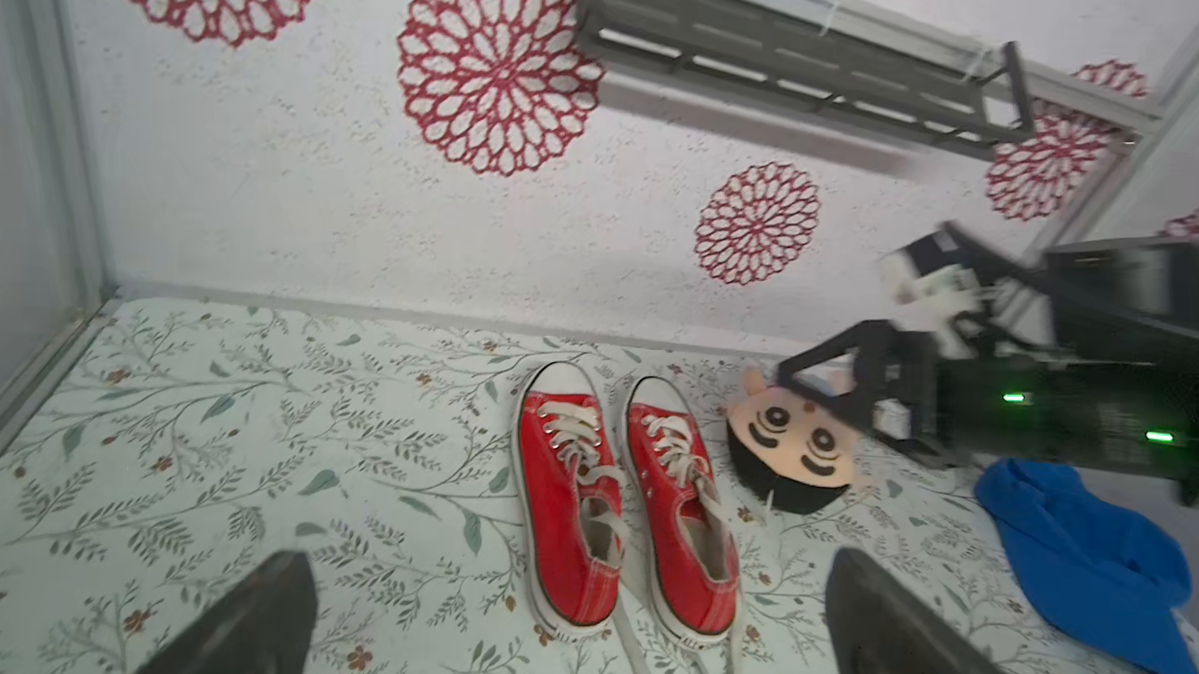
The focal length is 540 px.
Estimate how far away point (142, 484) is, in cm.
39.5
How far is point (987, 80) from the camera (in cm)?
59.1
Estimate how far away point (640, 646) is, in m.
0.401
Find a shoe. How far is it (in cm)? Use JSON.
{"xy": [562, 454], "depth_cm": 48.0}
